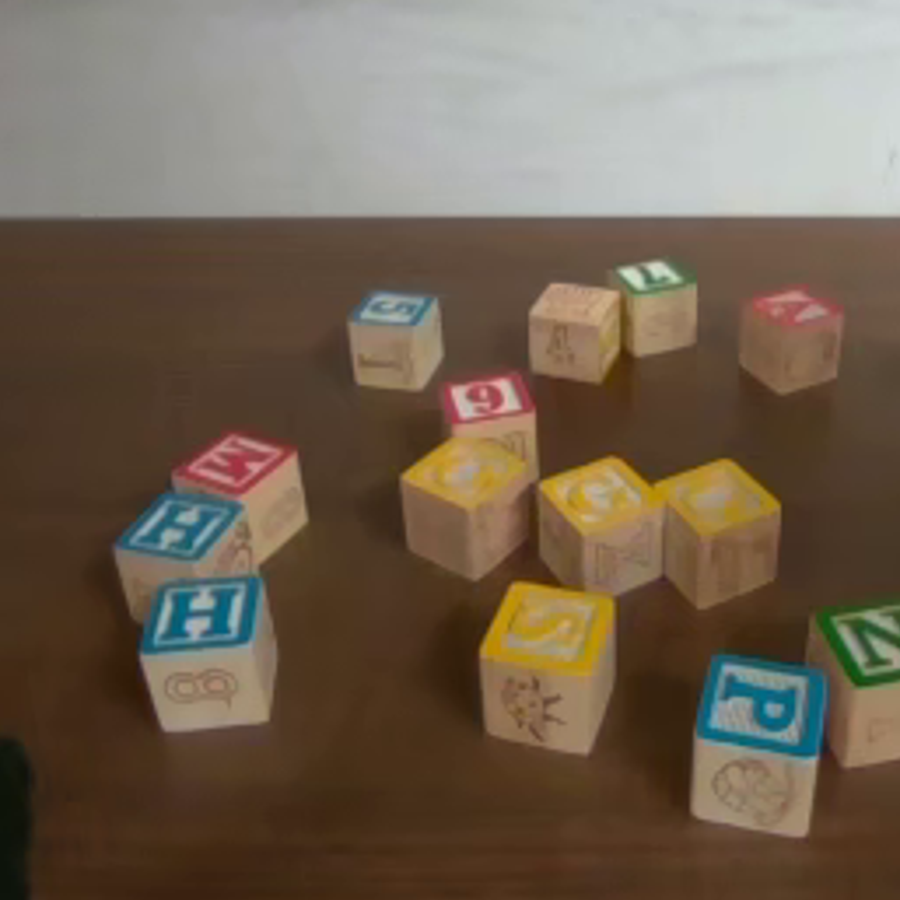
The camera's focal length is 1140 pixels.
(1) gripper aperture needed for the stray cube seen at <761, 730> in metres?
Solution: About 0.028m
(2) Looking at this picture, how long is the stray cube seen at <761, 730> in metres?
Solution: About 0.041m
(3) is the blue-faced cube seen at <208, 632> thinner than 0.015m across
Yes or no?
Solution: No
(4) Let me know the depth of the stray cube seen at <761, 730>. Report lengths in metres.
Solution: About 0.277m
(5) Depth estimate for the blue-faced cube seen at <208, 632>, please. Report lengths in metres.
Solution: About 0.306m
